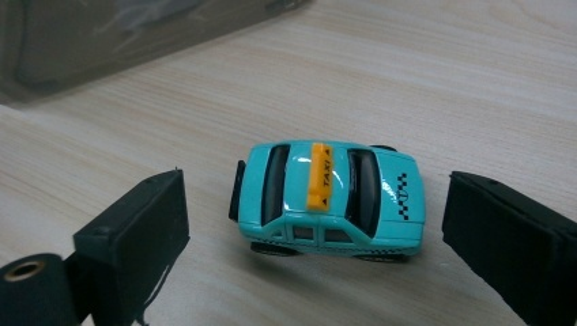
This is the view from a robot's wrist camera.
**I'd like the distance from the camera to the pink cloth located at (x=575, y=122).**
not in the image

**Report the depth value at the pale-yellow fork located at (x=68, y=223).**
not in frame

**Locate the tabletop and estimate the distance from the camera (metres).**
(x=476, y=82), 0.134 meters

